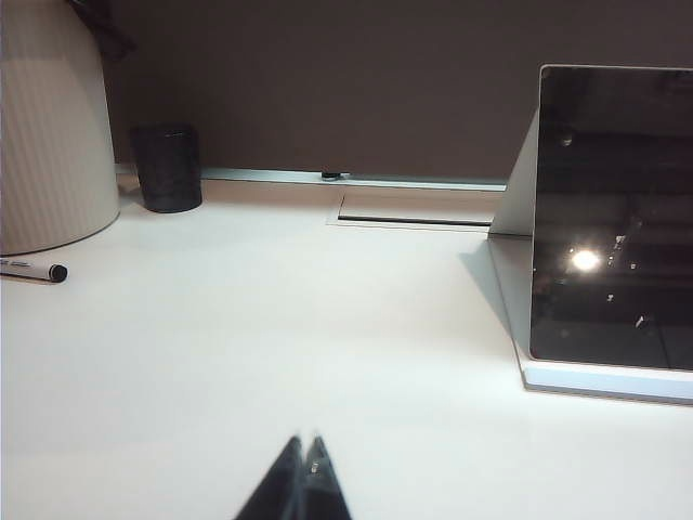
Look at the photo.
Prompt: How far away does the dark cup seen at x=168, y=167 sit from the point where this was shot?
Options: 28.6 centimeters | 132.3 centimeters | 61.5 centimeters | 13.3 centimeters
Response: 61.5 centimeters

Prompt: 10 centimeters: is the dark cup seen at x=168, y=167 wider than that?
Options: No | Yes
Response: No

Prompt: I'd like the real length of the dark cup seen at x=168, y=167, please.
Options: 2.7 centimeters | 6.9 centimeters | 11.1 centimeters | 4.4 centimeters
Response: 11.1 centimeters

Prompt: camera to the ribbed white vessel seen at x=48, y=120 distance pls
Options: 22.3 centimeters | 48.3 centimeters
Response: 48.3 centimeters

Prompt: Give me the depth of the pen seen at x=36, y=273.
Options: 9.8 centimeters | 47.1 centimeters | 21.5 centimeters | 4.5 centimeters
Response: 47.1 centimeters

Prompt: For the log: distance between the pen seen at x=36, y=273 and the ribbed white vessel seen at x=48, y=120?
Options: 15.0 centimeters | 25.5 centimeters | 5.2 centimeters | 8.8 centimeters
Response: 15.0 centimeters

